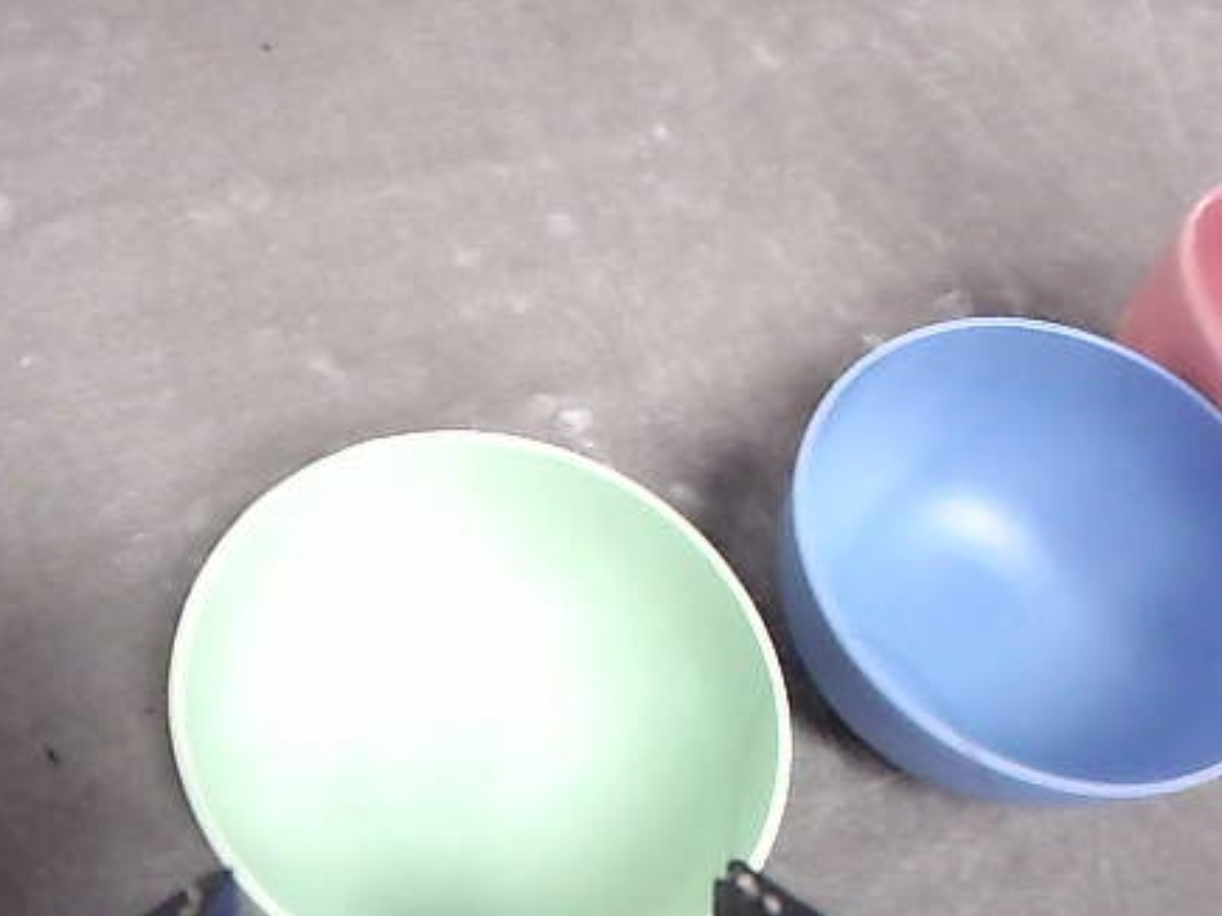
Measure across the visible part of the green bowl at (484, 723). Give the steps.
Actual size ≈ 14.8 cm
Opposite edges: (169, 720), (787, 720)
Apparent size = 787 − 169 = 618 px
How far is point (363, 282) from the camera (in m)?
0.460
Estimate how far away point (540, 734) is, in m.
0.375
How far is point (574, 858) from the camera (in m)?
0.350
